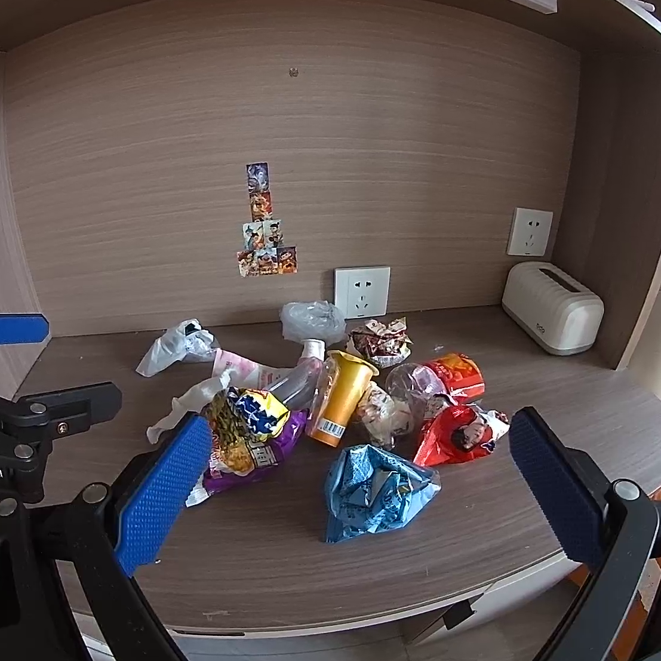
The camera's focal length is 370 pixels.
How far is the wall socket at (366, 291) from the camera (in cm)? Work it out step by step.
Real size ≈ 8.3 cm
Opposite edges: (334, 293), (387, 291)
Apparent size = √((387 - 334)² + (293 - 291)²) = 53 px
Depth = focal length · real size / apparent size = 370 · 8.3 / 53 = 57.9 cm
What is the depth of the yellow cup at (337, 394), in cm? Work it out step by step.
Real size ≈ 8.9 cm
Opposite edges: (315, 439), (356, 357)
Apparent size = √((356 - 315)² + (439 - 357)²) = 92 px
Depth = focal length · real size / apparent size = 370 · 8.9 / 92 = 35.8 cm
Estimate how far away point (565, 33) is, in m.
0.36
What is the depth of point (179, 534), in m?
0.25
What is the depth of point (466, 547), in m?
0.26
